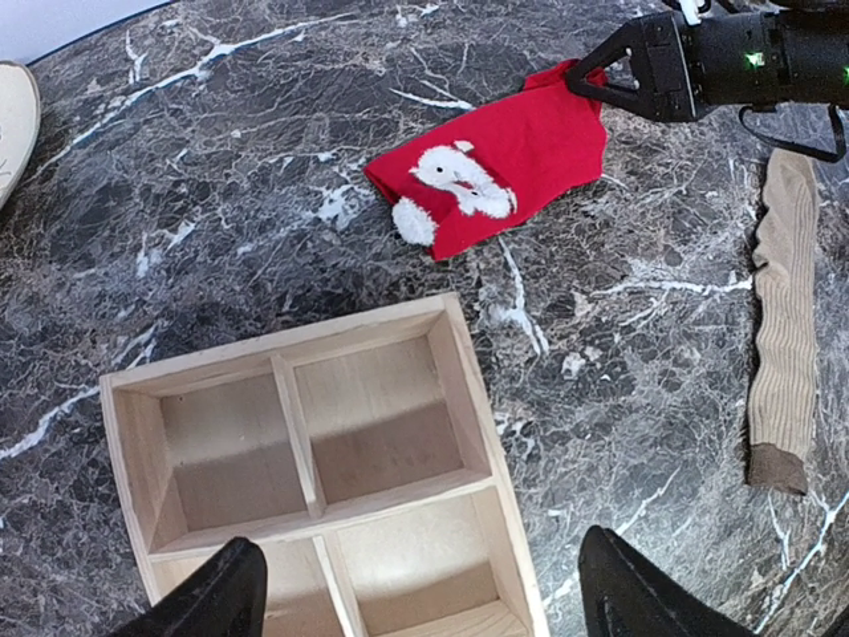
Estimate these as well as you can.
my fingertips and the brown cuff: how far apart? 28.9 cm
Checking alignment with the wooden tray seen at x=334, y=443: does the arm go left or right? left
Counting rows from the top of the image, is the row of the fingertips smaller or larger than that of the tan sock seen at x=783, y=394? larger
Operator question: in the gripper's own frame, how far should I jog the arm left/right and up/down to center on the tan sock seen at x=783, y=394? 27.1 cm to the right; 7.0 cm down
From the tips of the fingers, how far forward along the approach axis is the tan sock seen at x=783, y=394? 15.1 cm
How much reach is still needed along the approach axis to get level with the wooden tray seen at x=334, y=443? 11.2 cm
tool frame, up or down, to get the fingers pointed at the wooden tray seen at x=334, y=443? down
